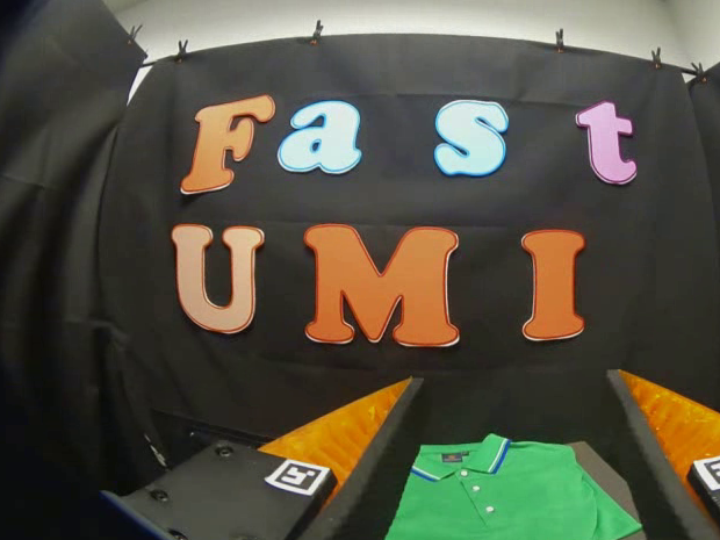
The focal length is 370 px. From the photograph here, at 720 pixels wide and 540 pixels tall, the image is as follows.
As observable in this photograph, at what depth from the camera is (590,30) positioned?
1.410m

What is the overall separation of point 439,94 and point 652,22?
6.519ft

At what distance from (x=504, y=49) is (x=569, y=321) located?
104.9cm

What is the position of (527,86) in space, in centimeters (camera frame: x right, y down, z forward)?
(49.3, -67.5, 96.7)

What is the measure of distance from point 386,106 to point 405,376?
0.869m

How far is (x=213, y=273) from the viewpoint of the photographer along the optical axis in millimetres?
1049

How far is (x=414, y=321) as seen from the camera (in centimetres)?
93.2

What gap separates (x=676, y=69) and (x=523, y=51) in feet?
2.232

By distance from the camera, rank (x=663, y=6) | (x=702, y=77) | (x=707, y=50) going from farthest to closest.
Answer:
(x=663, y=6)
(x=707, y=50)
(x=702, y=77)

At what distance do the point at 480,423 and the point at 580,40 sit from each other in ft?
7.159

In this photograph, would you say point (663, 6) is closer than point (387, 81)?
No

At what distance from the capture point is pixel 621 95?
0.901 m

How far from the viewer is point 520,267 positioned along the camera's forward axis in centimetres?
90.8

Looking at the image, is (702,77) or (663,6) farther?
(663,6)

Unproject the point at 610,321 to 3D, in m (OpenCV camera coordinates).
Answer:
(0.662, 0.187, 0.852)

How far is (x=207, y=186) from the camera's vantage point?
3.561ft

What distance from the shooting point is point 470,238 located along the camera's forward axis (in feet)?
3.066

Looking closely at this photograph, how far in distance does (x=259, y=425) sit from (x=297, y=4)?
2.332m

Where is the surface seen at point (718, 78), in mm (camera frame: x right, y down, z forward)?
(1179, -772, 669)

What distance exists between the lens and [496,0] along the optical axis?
4.949ft

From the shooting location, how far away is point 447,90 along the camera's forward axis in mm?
1003

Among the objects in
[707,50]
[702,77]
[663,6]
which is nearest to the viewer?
[702,77]
